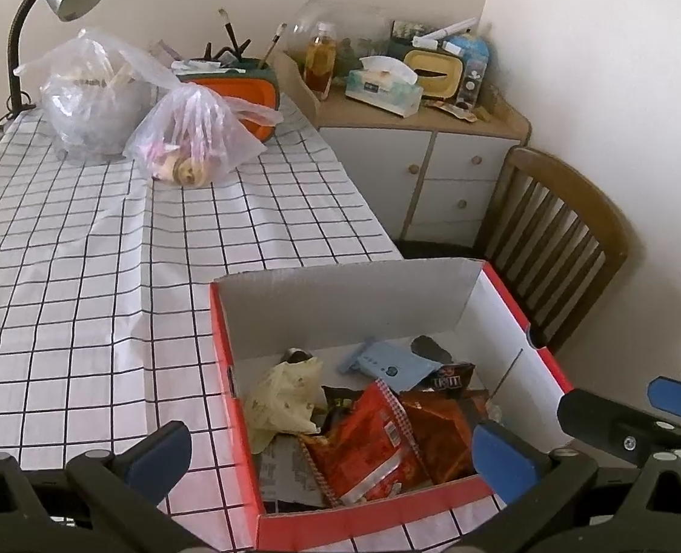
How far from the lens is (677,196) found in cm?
73.8

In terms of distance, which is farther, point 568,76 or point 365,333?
point 568,76

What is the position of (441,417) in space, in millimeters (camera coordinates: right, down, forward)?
(85, 117, 359)

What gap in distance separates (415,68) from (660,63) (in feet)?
1.98

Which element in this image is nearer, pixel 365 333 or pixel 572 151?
pixel 365 333

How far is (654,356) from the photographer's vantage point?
0.82m

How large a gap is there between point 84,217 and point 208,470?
43.4 centimetres

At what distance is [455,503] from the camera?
32.8 centimetres

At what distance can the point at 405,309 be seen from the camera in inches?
18.67

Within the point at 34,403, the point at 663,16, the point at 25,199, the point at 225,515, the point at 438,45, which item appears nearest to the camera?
the point at 225,515

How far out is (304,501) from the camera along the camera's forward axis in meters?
0.33

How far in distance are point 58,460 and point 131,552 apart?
0.36m

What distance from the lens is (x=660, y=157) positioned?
760 mm

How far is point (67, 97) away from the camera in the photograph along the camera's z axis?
24.58 inches

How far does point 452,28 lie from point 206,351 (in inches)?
44.51

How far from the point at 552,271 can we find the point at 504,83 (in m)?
0.56

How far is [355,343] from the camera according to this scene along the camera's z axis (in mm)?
485

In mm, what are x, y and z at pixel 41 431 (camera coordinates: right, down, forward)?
(-278, 138, 336)

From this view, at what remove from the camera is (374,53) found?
1.08 metres

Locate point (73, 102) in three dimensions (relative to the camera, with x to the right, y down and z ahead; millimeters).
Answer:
(-445, -305, 628)

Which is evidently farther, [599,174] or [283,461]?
[599,174]

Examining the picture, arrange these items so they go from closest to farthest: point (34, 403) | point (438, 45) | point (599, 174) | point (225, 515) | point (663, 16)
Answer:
point (225, 515), point (34, 403), point (663, 16), point (599, 174), point (438, 45)

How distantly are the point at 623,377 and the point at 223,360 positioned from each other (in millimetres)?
966
